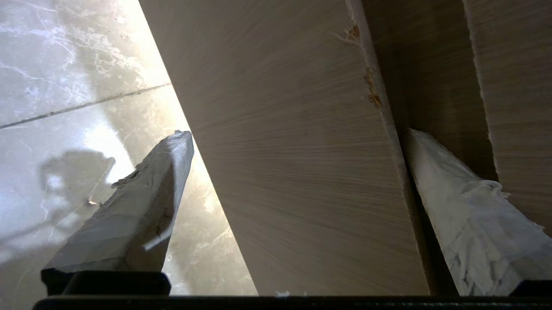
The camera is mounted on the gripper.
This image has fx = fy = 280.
The scene depth at the spot at column 218, row 89 is 0.19 meters.
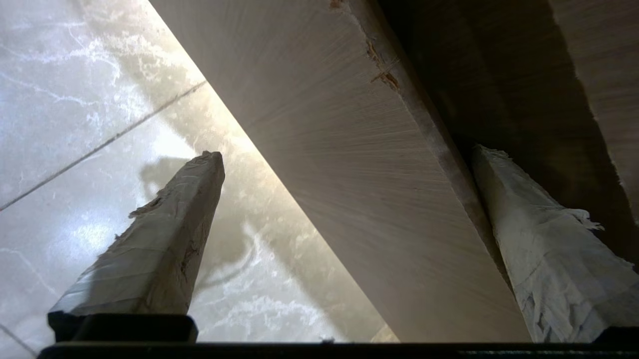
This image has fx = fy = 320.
The scene depth at the spot at column 159, row 72 is 0.32 meters.
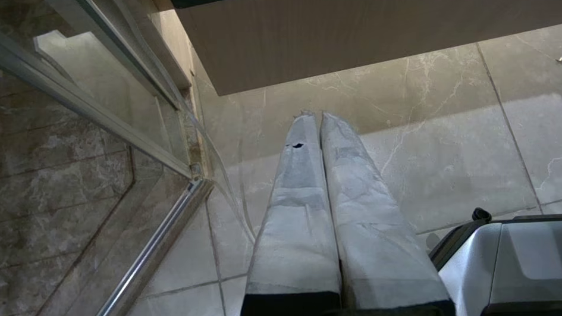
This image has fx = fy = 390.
The scene depth at the spot at column 385, row 105 is 0.64 meters.
